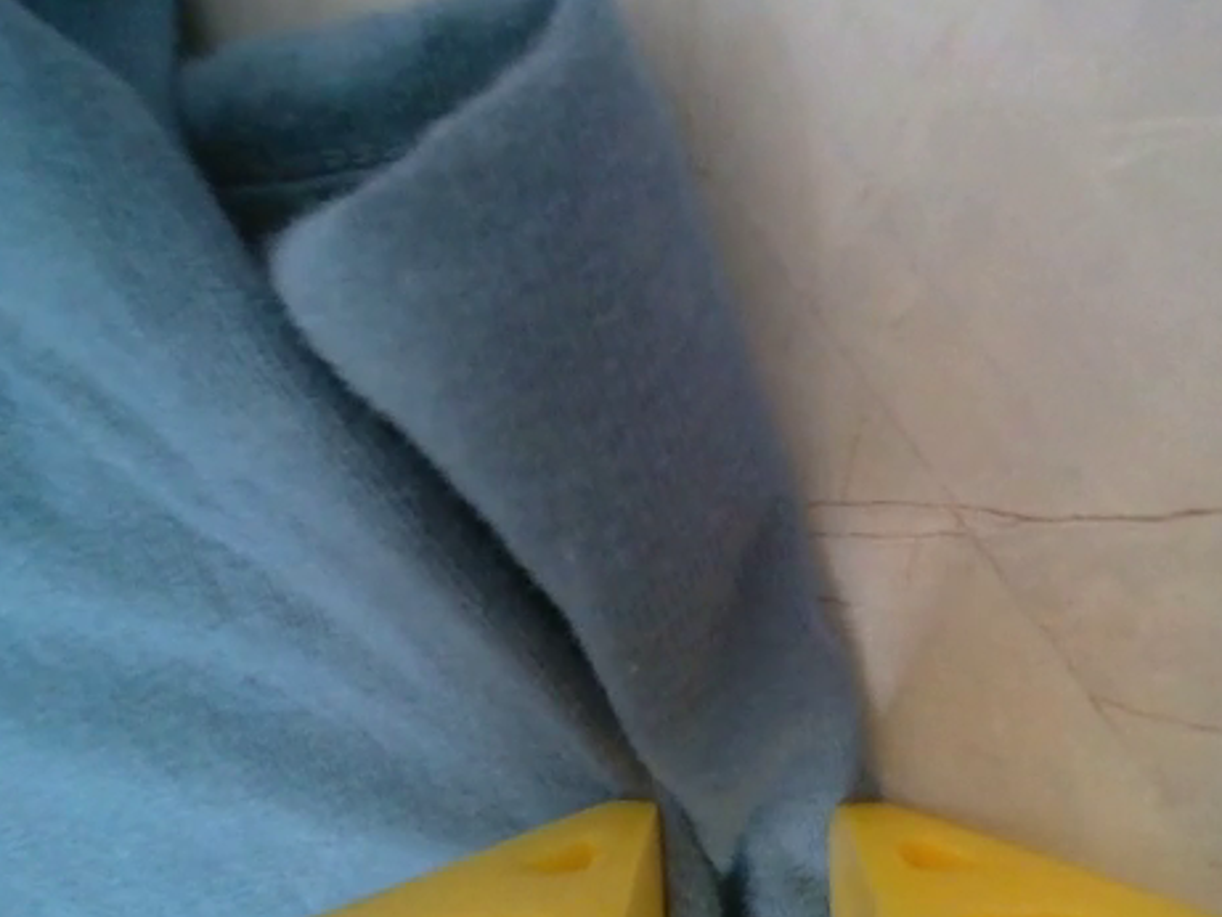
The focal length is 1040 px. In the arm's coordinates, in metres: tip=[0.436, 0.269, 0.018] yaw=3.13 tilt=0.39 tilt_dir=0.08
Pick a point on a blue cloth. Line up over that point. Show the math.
Blue cloth: at (353, 539)
Spot straight below the gripper: (749, 854)
Gap right in the picture ≈ -0.025 m
Gap up in the picture ≈ 0.035 m
Picture right, in the arm's axes = (cos(yaw), sin(yaw)) = (cos(3.13), sin(3.13)) = (-1.000, 0.012)
Picture up, in the arm's axes = (-sin(yaw), cos(yaw)) = (-0.012, -1.000)
Move = gap right × picture right + gap up × picture up = -0.025 × (-1.000, 0.012) + 0.035 × (-0.012, -1.000) = (0.025, -0.035) m
Goal = tip + move = (0.436, 0.269) + (0.025, -0.035) = (0.461, 0.234) m
Distance to move = √(0.025² + (-0.035)²) = 0.043 m
Lined up to begin with (within 0.02 m)? 0.043 ≥ 0.02, so no
